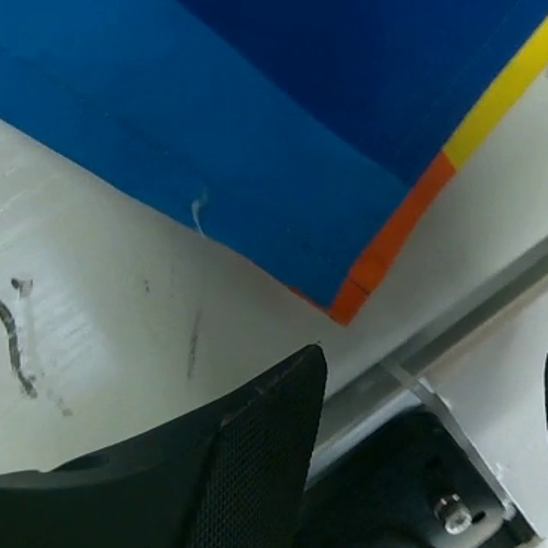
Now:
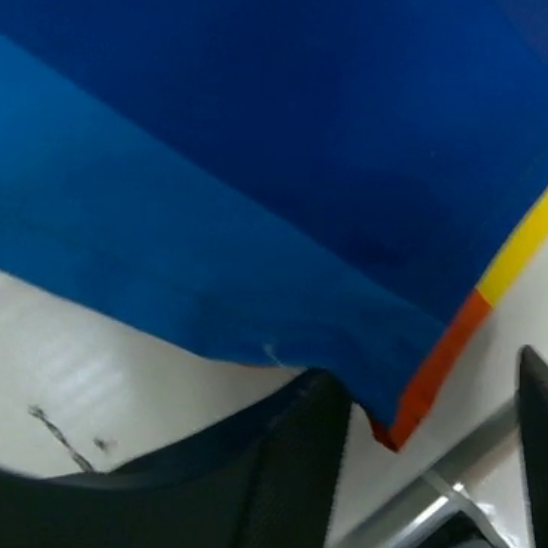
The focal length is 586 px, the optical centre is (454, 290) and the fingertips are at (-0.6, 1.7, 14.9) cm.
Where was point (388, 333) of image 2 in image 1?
[343, 194]
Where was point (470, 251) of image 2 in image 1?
[441, 105]
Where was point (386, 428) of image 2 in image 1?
[338, 295]
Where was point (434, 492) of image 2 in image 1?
[394, 381]
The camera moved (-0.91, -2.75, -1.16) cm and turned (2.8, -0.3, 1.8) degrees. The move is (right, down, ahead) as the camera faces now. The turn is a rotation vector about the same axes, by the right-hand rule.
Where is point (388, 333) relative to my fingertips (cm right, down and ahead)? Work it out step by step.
Match in image 1: (343, 194)
Lens distortion: small
Corrected for the turn = (343, 194) rotated by (-2.8, 0.3, -1.8) degrees = (344, 227)
Disparity in y = 227 − 333 = -106 px
Pixels from centre = 227 − 290 = -63 px
Depth = (focal length × move down − pixels from centre × move ahead) / disparity = (586 × (-2.75) − (-63) × (-1.16)) / (-106) = (-1611.5 − 73.08) / (-106) = -1684.58 / (-106) = 15.9 cm
Right of the camera = (x − centre x) × depth / focal length = (388 − 454) × 15.9 / 586 = -1.8 cm
Down from the camera = (y − centre y) × depth / focal length = (333 − 290) × 15.9 / 586 = 1.2 cm
From the fingertips = (right, down, depth) − fingertips = (-1.8, 1.2, 15.9) − (-0.6, 1.7, 14.9) = (-1.2, -0.5, 1.0) cm
Between the fingers? maybe
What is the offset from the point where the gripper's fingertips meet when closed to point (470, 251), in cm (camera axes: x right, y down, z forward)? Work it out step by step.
Match in image 1: (441, 105)
Lens distortion: small
Corrected for the turn = (441, 105) rotated by (-2.8, 0.3, -1.8) degrees = (439, 136)
Disparity in y = 136 − 251 = -115 px
Pixels from centre = 136 − 290 = -154 px
Depth = (focal length × move down − pixels from centre × move ahead) / disparity = (586 × (-2.75) − (-154) × (-1.16)) / (-115) = (-1611.5 − 178.64) / (-115) = -1790.14 / (-115) = 15.6 cm
Right of the camera = (x − centre x) × depth / focal length = (470 − 454) × 15.6 / 586 = 0.4 cm
Down from the camera = (y − centre y) × depth / focal length = (251 − 290) × 15.6 / 586 = -1.0 cm
From the fingertips = (right, down, depth) − fingertips = (0.4, -1.0, 15.6) − (-0.6, 1.7, 14.9) = (1.0, -2.7, 0.7) cm
Between the fingers? no
